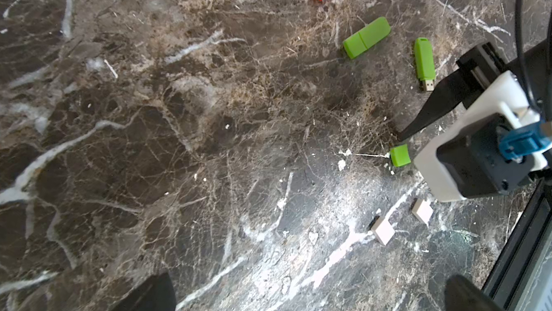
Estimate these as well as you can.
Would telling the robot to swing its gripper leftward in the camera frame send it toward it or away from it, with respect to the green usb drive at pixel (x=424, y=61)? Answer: away from it
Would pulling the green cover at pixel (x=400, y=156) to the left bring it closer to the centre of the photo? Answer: yes
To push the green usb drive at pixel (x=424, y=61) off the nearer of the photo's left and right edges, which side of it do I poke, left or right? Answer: left
